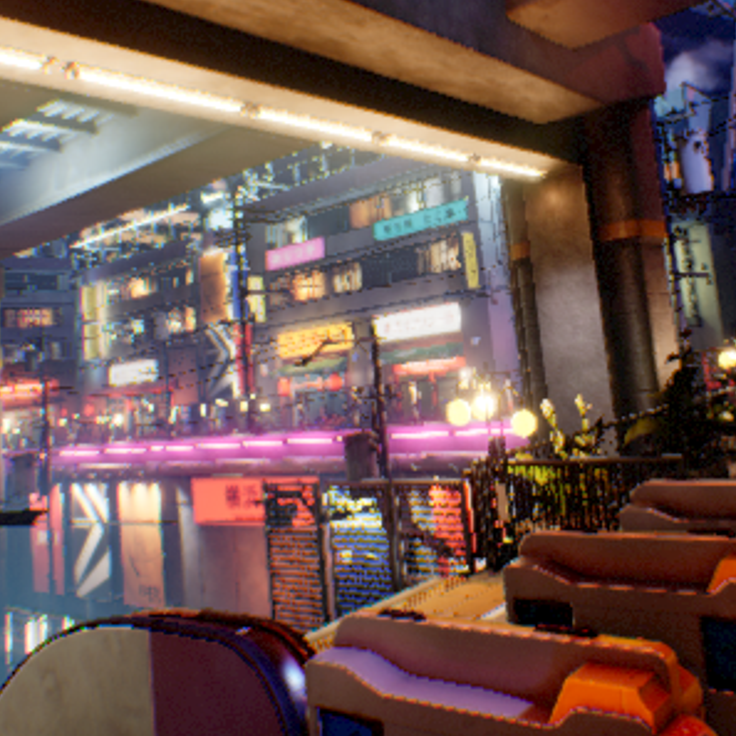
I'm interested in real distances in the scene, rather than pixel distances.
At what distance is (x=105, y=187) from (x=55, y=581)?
2026 centimetres

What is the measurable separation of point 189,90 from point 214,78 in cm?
47

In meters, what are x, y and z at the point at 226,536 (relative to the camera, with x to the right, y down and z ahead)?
(-4.52, 5.52, 29.61)

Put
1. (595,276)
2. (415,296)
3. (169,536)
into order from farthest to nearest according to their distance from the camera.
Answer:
(415,296), (169,536), (595,276)

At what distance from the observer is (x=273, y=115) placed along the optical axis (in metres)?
11.0

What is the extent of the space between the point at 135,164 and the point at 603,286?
11027 mm

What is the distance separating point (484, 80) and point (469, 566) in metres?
7.20

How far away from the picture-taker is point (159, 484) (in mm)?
31150

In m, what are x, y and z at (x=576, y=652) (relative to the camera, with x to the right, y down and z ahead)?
(0.91, 1.20, 3.48)

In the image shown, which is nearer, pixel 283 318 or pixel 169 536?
pixel 169 536

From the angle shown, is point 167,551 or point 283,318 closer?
point 167,551

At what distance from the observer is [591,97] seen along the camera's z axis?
514 inches

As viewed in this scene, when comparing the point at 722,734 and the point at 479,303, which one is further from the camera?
the point at 479,303

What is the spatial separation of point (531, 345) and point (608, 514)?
8.09m

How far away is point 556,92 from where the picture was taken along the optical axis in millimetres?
12683

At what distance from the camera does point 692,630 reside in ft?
15.3

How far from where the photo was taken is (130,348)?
60.3 meters

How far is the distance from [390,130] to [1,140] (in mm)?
12253

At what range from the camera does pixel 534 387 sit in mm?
17302

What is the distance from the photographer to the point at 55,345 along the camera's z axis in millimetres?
74918

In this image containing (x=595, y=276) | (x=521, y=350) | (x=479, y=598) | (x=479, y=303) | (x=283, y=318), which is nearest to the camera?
(x=479, y=598)

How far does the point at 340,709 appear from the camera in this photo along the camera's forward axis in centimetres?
427

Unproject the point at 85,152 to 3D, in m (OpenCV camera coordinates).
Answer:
(-6.77, -5.45, 20.52)
